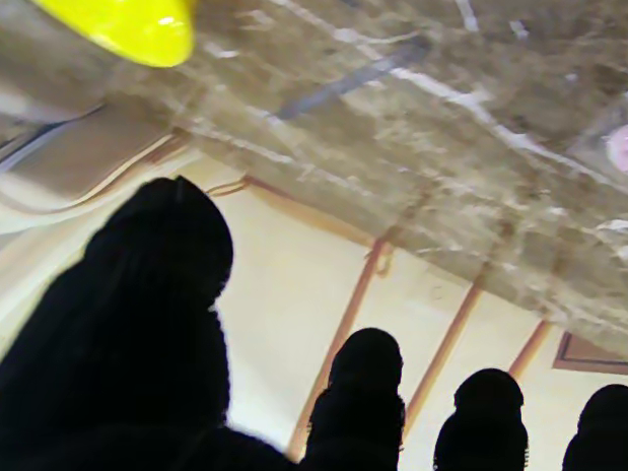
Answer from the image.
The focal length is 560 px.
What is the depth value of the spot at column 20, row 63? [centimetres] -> 66.0 centimetres
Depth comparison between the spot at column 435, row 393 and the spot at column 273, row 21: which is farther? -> the spot at column 435, row 393
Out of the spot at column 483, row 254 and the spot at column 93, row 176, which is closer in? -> the spot at column 483, row 254
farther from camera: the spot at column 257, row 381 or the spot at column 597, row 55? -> the spot at column 257, row 381
